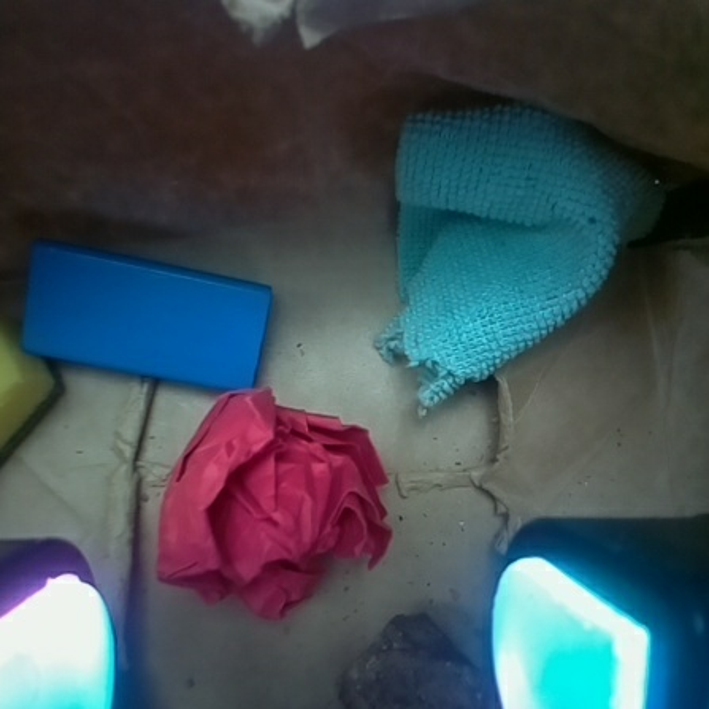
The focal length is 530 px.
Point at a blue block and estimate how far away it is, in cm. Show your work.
Pixel: (148, 316)
Opposite edges: (26, 296), (264, 341)
Size in pixels = √((264 - 26)² + (341 - 296)²) = 242 px
Physical size ≈ 6.1 cm
Distance = focal length · physical size / size in pixels = 530 · 6.1 / 242 = 13.4 cm
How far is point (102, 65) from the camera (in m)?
0.099
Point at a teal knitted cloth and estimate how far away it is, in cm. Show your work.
Pixel: (511, 238)
Opposite edges: (409, 118), (560, 324)
Size in pixels = √((560 - 409)² + (324 - 118)²) = 255 px
Physical size ≈ 5.6 cm
Distance = focal length · physical size / size in pixels = 530 · 5.6 / 255 = 11.6 cm
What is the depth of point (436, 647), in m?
0.124
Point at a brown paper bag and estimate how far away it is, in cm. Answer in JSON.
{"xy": [620, 381], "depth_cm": 14.5}
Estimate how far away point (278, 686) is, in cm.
13.6
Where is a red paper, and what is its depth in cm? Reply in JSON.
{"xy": [272, 500], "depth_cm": 10.2}
